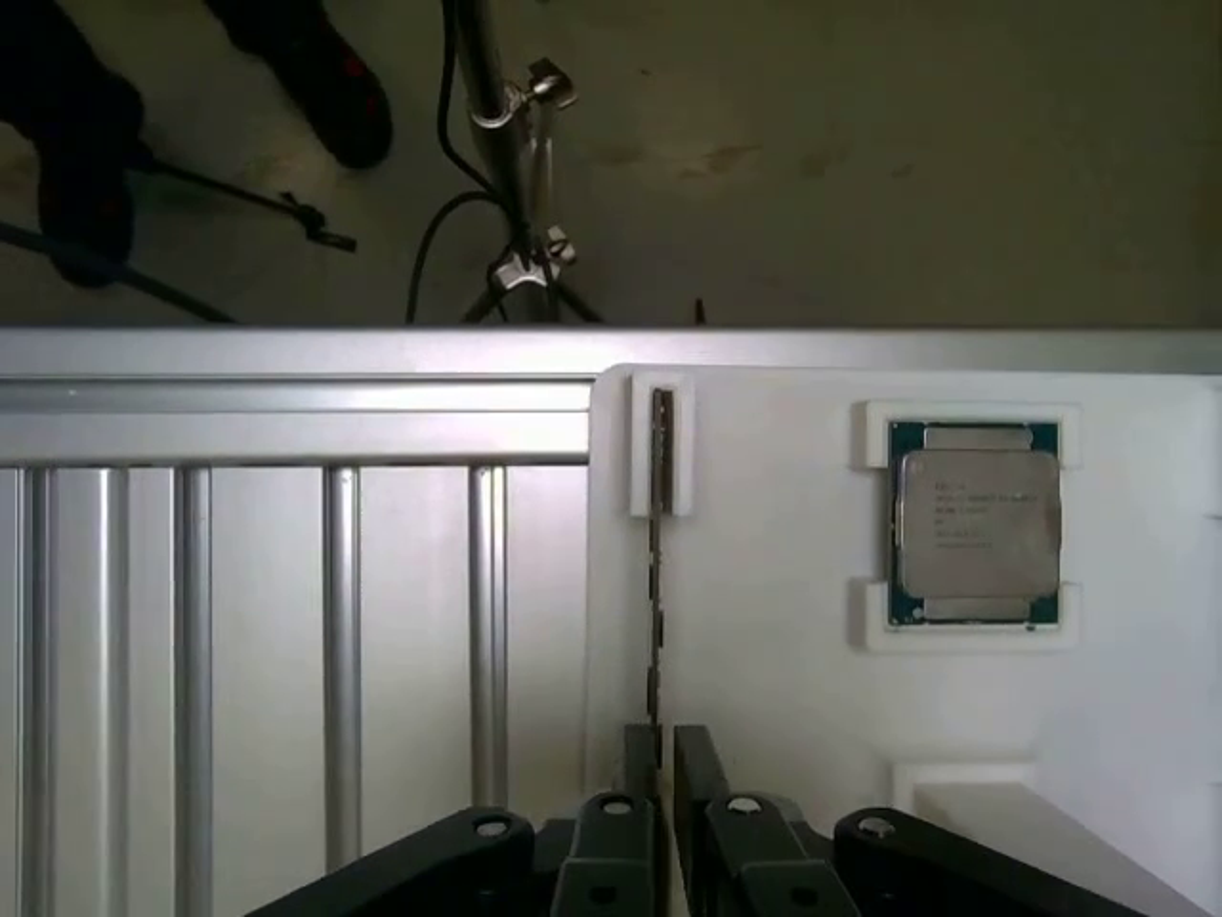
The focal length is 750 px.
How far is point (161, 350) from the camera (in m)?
0.201
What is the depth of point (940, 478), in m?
0.190
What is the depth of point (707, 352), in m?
0.205
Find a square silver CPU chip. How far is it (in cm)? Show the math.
Location: (974, 488)
Endpoints: (976, 426), (976, 621)
Size in pixels = 621 - 426 = 195 px
Physical size: about 5.0 cm
Depth = focal length * physical size / size in pixels = 750 * 5.0 / 195 = 19.2 cm
